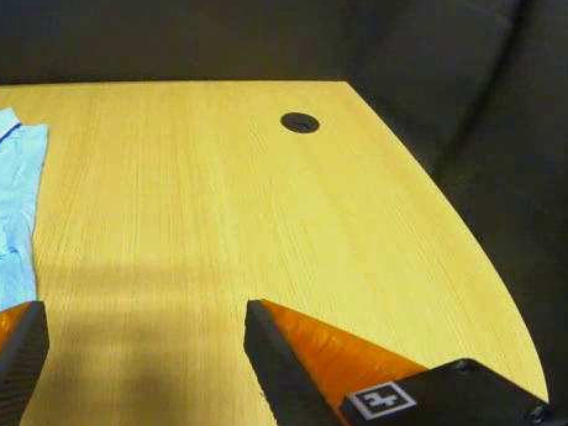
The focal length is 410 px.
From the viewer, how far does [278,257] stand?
0.359 m

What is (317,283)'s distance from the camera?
0.346m

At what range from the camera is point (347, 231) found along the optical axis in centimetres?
39.7

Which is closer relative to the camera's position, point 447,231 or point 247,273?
point 247,273

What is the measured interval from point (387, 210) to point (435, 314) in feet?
0.469

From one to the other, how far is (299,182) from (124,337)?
25.9 cm

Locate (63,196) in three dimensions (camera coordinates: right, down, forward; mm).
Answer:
(-223, -13, 361)

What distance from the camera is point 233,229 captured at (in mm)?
375

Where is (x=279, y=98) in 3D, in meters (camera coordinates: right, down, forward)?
(-0.001, -0.194, 0.580)

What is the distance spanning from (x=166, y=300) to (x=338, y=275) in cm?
15.1

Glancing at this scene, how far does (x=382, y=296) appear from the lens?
345 mm

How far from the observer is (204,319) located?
0.300 metres

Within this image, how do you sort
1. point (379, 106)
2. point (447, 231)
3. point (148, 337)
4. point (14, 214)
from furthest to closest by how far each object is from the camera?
1. point (379, 106)
2. point (447, 231)
3. point (14, 214)
4. point (148, 337)

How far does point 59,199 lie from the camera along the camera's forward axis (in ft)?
1.170

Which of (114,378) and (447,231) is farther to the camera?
(447,231)

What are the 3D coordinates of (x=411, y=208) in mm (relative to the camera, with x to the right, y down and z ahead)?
(147, 0, 438)

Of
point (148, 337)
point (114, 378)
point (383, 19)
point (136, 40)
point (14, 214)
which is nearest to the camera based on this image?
point (114, 378)

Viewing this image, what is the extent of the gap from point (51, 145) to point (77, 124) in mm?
60

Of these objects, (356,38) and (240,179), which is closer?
(240,179)

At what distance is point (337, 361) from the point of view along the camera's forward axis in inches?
4.57

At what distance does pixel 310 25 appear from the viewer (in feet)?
1.753

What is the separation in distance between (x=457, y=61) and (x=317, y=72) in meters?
0.284

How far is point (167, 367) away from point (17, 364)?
184 mm
